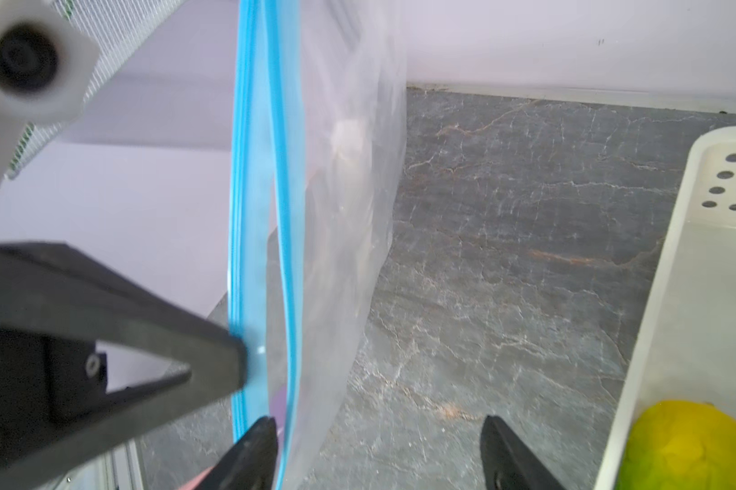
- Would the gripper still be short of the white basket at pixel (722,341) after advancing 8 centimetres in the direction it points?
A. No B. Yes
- B.
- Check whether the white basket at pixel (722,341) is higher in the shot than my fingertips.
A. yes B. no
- A.
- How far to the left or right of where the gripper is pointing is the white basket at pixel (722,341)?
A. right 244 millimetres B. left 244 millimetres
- A.
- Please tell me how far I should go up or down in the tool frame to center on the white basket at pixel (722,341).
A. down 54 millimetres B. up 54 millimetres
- A.
